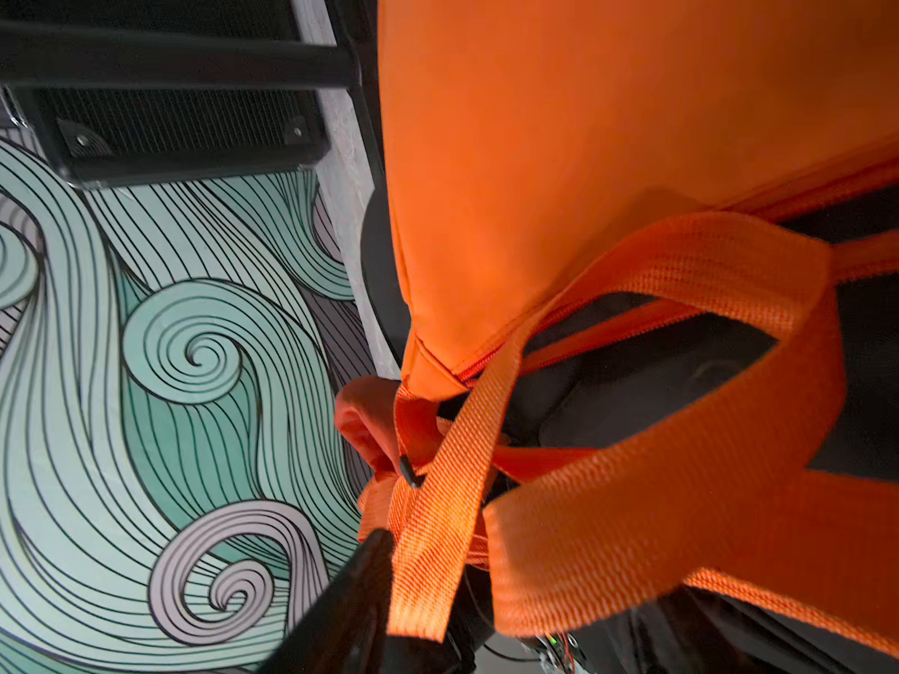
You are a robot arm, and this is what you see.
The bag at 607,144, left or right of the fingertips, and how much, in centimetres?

right 2.8 cm

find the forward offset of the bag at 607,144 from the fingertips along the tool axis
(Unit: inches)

~1.8 in

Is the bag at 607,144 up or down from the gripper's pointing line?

up

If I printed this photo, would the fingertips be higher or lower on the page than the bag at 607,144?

lower

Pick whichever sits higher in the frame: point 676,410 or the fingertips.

point 676,410

